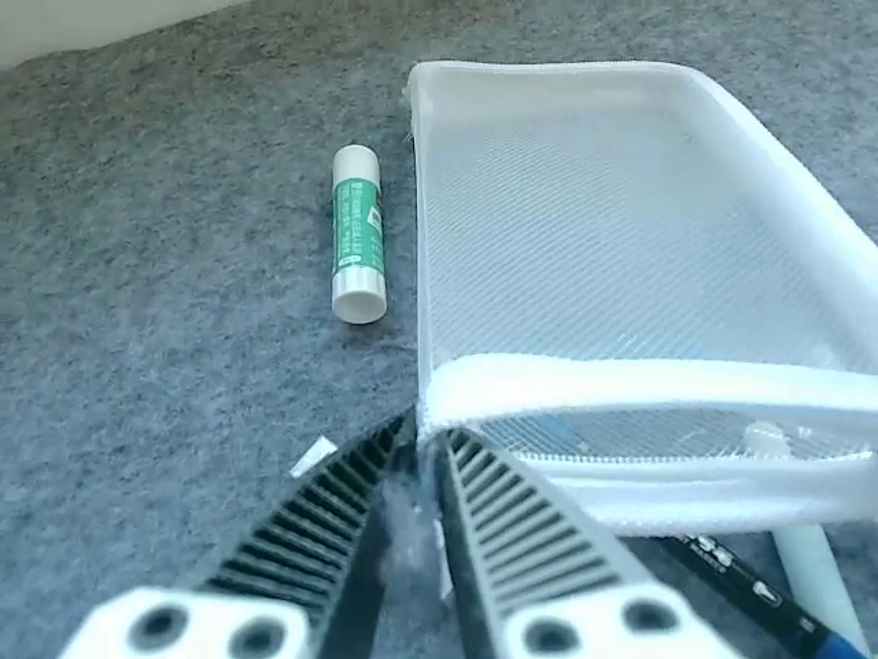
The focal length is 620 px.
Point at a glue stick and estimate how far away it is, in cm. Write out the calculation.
Pixel: (358, 268)
Opposite edges: (335, 234), (382, 234)
Size in pixels = 382 − 335 = 47 px
Real size ≈ 1.8 cm
Depth = focal length × real size / size in pixels = 620 × 1.8 / 47 = 23.7 cm
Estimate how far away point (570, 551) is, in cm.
8.6
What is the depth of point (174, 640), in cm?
7.3
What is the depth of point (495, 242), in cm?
24.3
